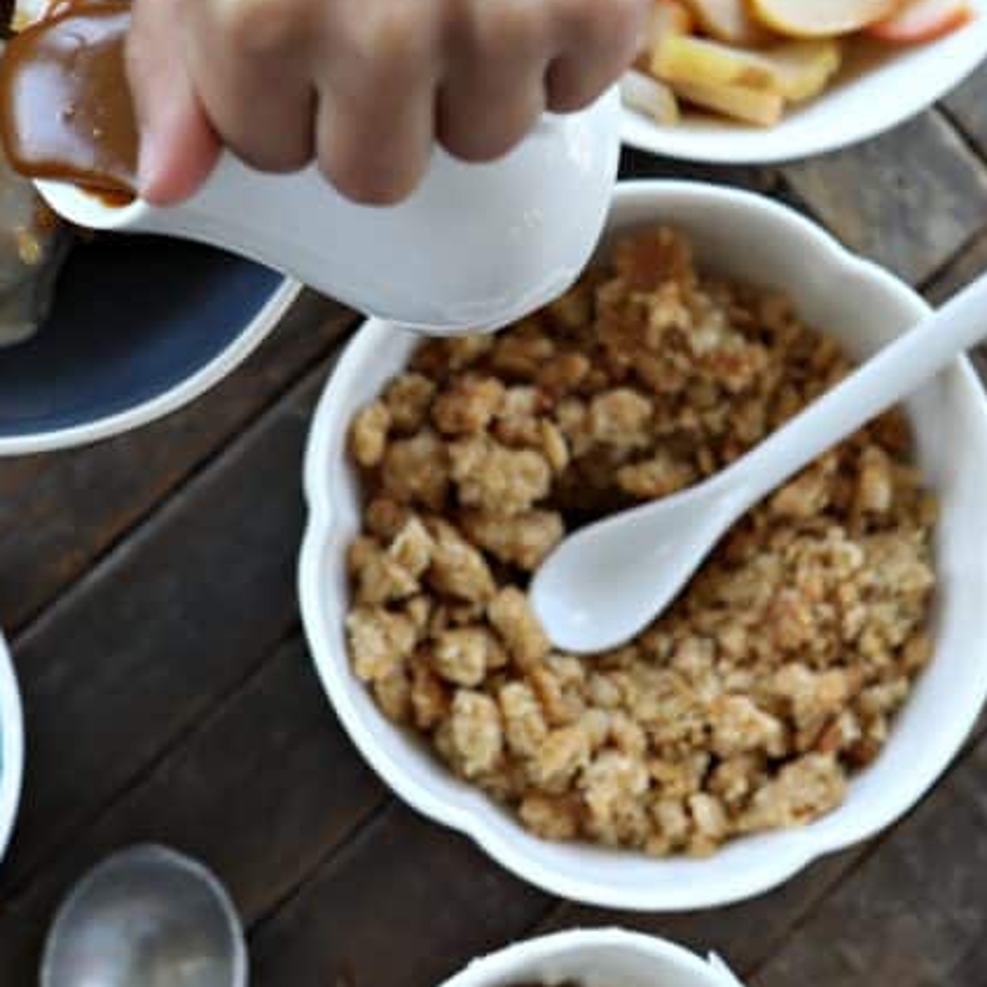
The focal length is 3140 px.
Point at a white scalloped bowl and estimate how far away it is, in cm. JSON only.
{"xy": [960, 567], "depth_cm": 63.2}
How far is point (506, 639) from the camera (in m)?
0.629
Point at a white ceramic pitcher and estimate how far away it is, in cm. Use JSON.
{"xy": [408, 242], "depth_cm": 48.1}
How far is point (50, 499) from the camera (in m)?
0.667
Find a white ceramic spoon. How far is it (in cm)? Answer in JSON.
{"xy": [700, 515], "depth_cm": 62.9}
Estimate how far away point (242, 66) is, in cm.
43.1
